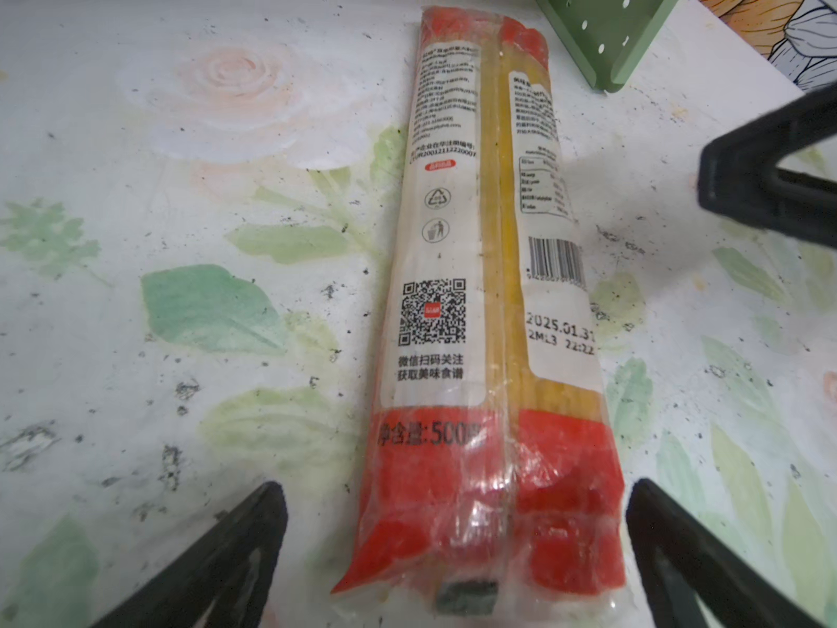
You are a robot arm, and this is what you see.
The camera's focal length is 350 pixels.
Q1. Along the tool's pointing axis, how far past the tip is the red-ended bag near (490, 326)?
A1. 4.4 cm more.

Q2. If the gripper were to line up with the red-ended bag near (490, 326), would it shift left or right?
A2. Right, as far as I can tell.

Q3. In camera terms, does the TCP go up or down to point at the red-ended bag near (490, 326)?
A3. I'd say up.

